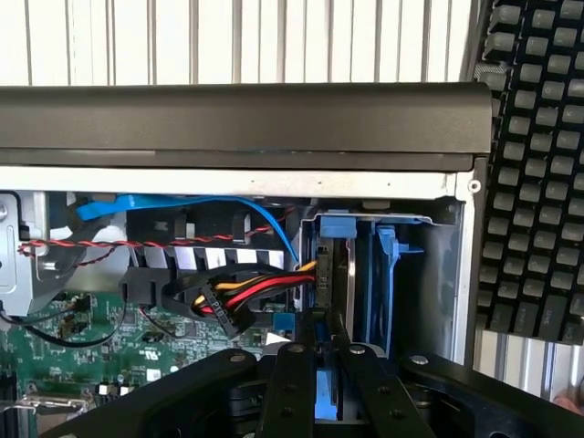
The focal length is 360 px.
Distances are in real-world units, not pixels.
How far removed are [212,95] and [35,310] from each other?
21.7cm

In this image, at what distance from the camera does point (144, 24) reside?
328 millimetres

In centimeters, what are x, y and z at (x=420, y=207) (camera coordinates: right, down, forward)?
(5.7, -0.7, 16.0)

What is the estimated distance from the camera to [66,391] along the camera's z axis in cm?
34.5

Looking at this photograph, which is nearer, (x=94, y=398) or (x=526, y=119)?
(x=526, y=119)

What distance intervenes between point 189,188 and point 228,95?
4.3 centimetres

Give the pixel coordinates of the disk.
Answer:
(331,401)

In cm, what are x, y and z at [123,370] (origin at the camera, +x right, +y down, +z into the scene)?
(-15.9, 14.0, 33.6)

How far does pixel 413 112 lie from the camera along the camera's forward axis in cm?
14.3

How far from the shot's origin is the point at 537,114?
267mm

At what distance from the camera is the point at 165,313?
1.070ft

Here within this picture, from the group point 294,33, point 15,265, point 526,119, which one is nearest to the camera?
point 15,265

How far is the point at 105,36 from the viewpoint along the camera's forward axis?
1.089 feet

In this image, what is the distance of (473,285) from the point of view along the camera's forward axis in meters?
0.150

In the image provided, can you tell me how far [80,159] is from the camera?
0.524ft

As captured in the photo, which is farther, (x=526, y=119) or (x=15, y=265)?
(x=526, y=119)

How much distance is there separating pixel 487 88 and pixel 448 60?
19.0cm

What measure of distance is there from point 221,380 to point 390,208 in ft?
0.344
